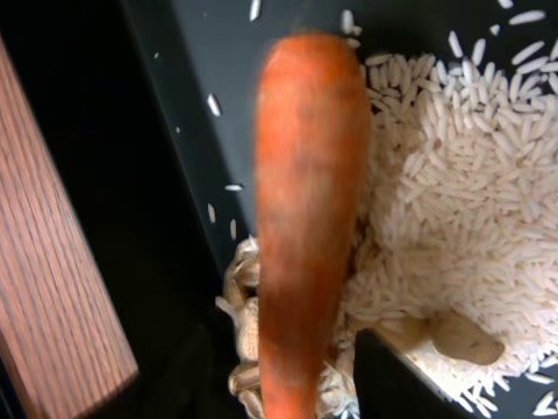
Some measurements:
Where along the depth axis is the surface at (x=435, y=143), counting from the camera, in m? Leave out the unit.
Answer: 0.101
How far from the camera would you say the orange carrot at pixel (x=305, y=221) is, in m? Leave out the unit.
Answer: 0.091
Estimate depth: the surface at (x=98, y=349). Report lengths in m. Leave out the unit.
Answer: 0.180
